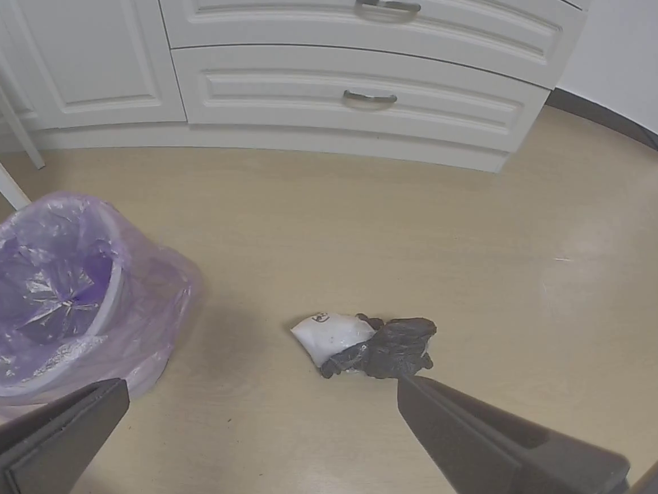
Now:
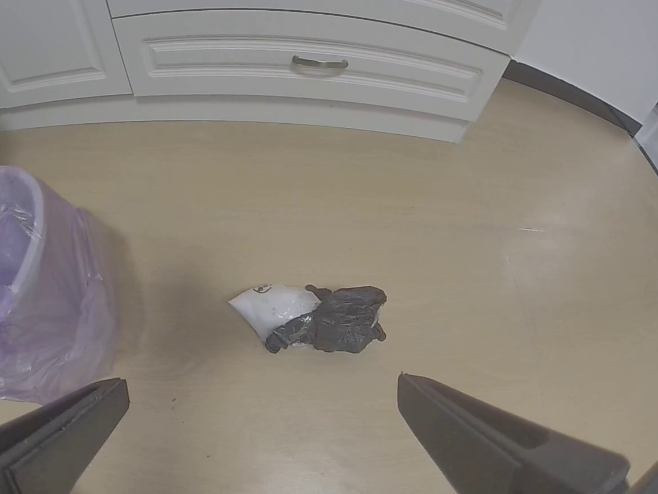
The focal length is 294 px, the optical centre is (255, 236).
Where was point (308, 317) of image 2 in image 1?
[363, 346]
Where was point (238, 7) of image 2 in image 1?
[294, 43]
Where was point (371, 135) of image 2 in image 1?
[415, 166]
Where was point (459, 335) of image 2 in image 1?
[499, 364]
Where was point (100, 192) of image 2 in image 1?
[155, 215]
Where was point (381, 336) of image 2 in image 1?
[429, 364]
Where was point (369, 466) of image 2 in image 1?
[412, 487]
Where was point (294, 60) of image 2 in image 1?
[345, 94]
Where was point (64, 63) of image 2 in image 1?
[120, 89]
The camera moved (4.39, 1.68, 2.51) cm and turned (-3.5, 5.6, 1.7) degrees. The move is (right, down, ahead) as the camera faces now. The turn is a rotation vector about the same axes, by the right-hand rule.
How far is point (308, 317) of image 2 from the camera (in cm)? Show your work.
In image 1: (363, 346)
Lens distortion: too large to triangulate
Depth by eye ~ 35.5 cm
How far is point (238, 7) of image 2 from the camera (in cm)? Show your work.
In image 1: (294, 43)
Lens distortion: too large to triangulate
Depth by eye ~ 43.4 cm
